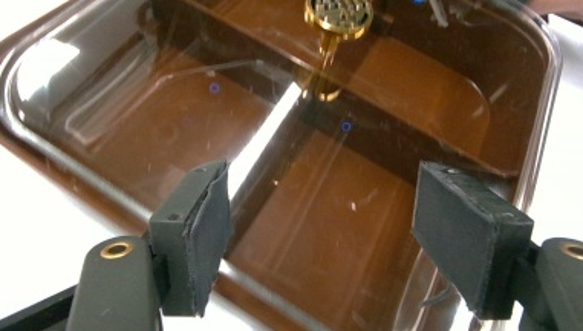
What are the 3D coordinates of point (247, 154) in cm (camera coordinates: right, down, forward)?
(-2.9, -0.7, 21.5)

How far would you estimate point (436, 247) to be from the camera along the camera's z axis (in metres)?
0.089

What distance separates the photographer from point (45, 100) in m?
0.197

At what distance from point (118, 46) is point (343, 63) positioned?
16.1cm

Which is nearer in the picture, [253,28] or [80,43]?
[80,43]

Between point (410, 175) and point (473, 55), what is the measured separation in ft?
0.394

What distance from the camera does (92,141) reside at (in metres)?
0.203

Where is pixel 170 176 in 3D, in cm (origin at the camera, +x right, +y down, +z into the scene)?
(-7.3, 0.7, 20.1)

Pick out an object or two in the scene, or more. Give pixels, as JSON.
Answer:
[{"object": "clear lid", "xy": [291, 126]}]

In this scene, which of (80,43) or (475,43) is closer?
(80,43)

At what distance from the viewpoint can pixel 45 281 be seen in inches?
6.64

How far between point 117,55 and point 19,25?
84mm

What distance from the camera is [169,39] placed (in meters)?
0.240

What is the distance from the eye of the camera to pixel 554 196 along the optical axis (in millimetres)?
241

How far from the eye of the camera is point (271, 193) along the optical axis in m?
0.205

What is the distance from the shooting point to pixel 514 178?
167mm

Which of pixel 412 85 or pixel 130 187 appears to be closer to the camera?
pixel 130 187

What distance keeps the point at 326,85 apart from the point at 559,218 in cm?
19.4
